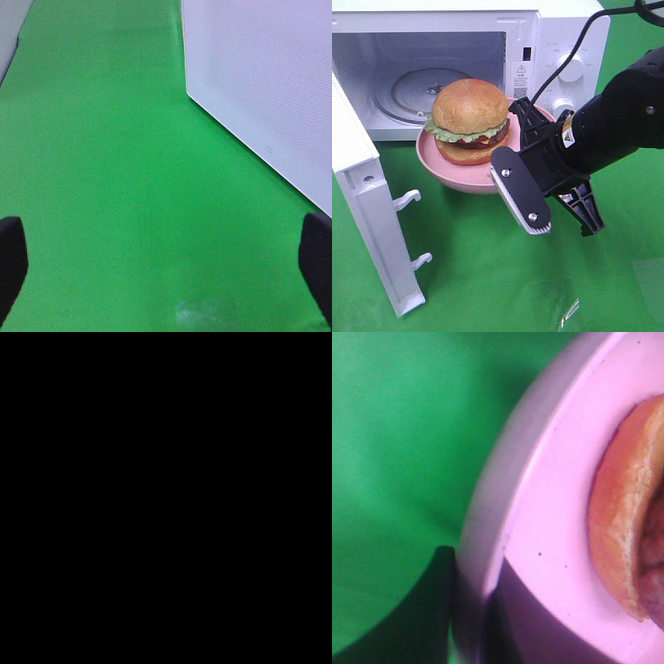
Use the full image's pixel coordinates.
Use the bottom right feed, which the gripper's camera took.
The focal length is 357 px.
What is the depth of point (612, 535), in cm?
14.4
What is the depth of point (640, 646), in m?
0.185
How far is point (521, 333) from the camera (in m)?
0.220
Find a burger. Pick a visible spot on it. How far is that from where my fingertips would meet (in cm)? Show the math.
Where the fingertips would meet: at (467, 572), depth ≈ 12.0 cm
Burger: at (638, 528), depth ≈ 13.9 cm
Forward = object depth - fingertip depth = 13.9 - 12.0 = 1.9 cm
Right of the fingertips ≈ 6.6 cm
Down from the fingertips ≈ -1.2 cm
Straight-line distance = sqrt(forward^2 + right^2 + down^2) = sqrt(1.9^2 + 6.6^2 + (-1.2)^2) = 7.0 cm
